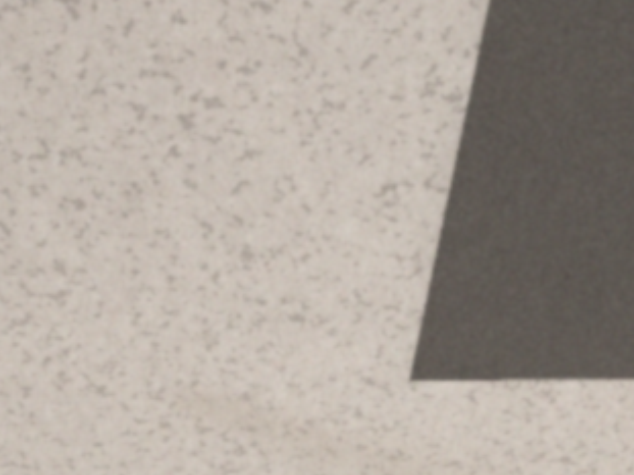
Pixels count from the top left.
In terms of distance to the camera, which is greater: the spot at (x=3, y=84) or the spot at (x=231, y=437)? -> the spot at (x=231, y=437)
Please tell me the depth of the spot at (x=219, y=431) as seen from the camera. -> ~16.8 cm
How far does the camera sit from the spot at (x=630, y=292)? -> ~15.1 cm
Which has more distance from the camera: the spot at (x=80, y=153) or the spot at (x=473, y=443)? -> the spot at (x=473, y=443)
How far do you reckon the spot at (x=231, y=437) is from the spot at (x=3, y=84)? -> ~7.8 cm
